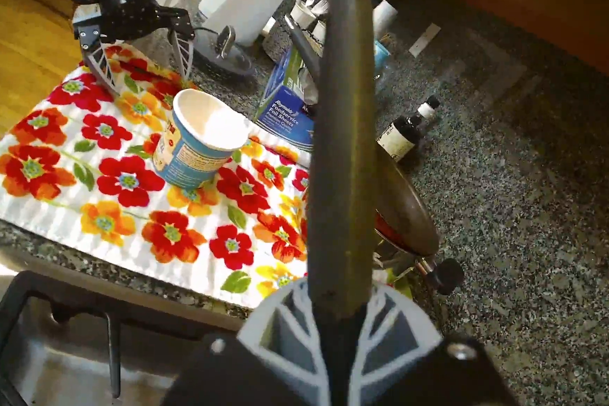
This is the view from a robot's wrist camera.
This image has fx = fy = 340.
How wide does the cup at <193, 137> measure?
7.3 centimetres

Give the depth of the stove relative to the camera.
19.9 centimetres

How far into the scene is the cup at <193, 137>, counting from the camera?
33.6 centimetres

